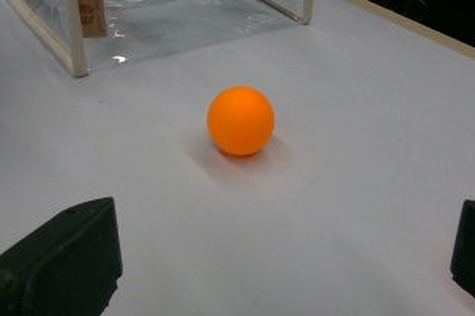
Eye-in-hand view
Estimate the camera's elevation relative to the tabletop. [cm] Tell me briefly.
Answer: It's 14.4 cm up.
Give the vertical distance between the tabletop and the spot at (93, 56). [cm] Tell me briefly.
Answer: Its height is 0.0 cm.
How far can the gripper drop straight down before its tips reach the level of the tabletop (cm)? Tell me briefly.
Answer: The drop is 5.9 cm.
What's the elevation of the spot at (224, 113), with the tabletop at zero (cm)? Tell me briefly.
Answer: Its height is 3.1 cm.
